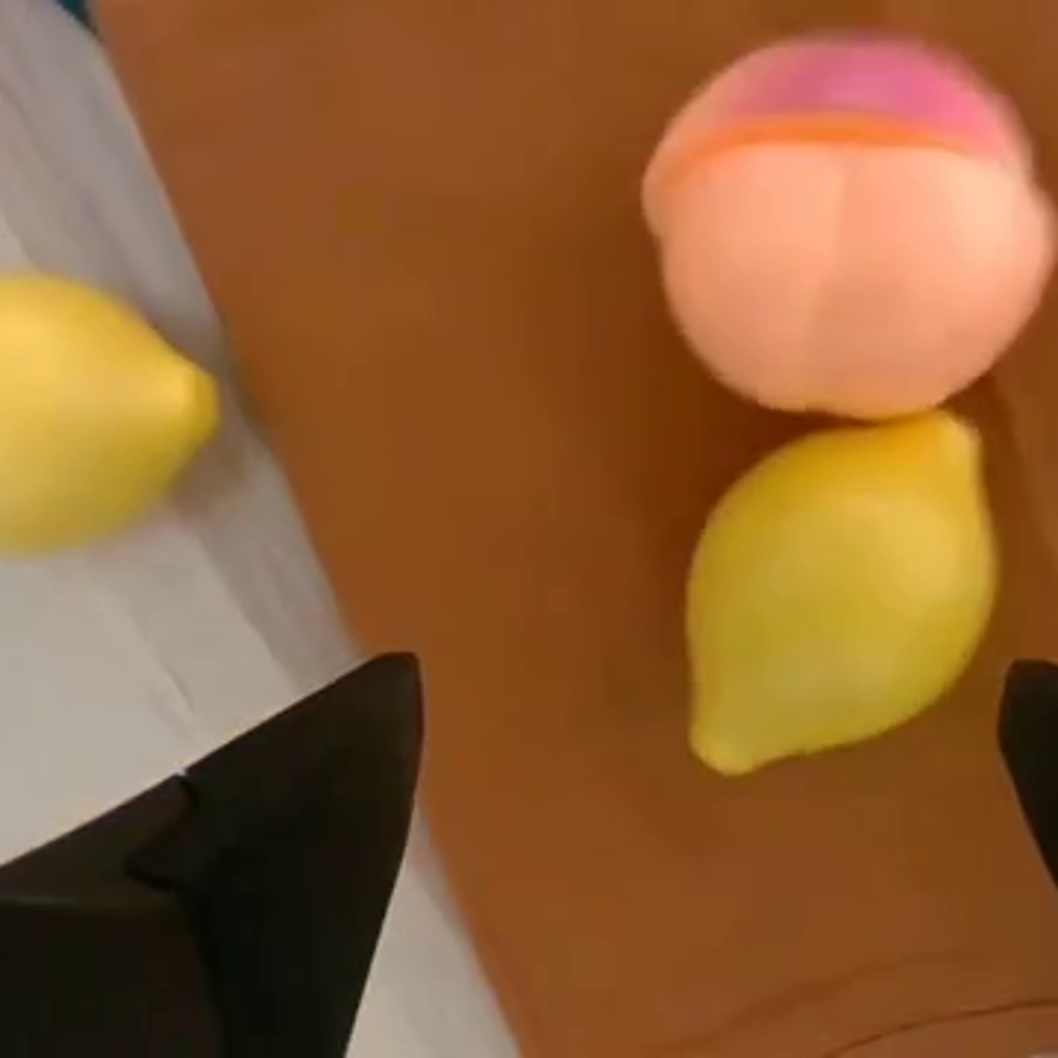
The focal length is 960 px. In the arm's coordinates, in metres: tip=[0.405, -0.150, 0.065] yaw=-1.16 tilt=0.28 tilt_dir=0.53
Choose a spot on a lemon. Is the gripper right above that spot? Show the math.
Lemon: at (836, 592)
Going straight down, the gripper lands at: (688, 638)
Error right in the picture ≈ 0.019 m
Error up in the picture ≈ 0.009 m
Picture right, in the arm's axes = (cos(yaw), sin(yaw)) = (cos(-1.16), sin(-1.16)) = (0.399, -0.917)
Picture up, in the arm's axes = (-sin(yaw), cos(yaw)) = (0.917, 0.399)
Move = error right × picture right + error up × picture up = 0.019 × (0.399, -0.917) + 0.009 × (0.917, 0.399) = (0.016, -0.014) m
Goal = tip + move = (0.405, -0.150) + (0.016, -0.014) = (0.421, -0.164) m
Length of the move = √(0.016² + (-0.014)²) = 0.021 m
Lined up (within 0.02 m)? 0.021 ≥ 0.02, so no
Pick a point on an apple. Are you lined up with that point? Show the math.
Apple: at (856, 224)
Going straight down, the gripper lands at: (688, 638)
Error right in the picture ≈ 0.019 m
Error up in the picture ≈ 0.056 m
Picture right, in the arm's axes = (cos(yaw), sin(yaw)) = (cos(-1.16), sin(-1.16)) = (0.399, -0.917)
Picture up, in the arm's axes = (-sin(yaw), cos(yaw)) = (0.917, 0.399)
Move = error right × picture right + error up × picture up = 0.019 × (0.399, -0.917) + 0.056 × (0.917, 0.399) = (0.059, 0.005) m
Goal = tip + move = (0.405, -0.150) + (0.059, 0.005) = (0.464, -0.145) m
Length of the move = √(0.059² + 0.005²) = 0.059 m
Lined up (within 0.02 m)? 0.059 ≥ 0.02, so no
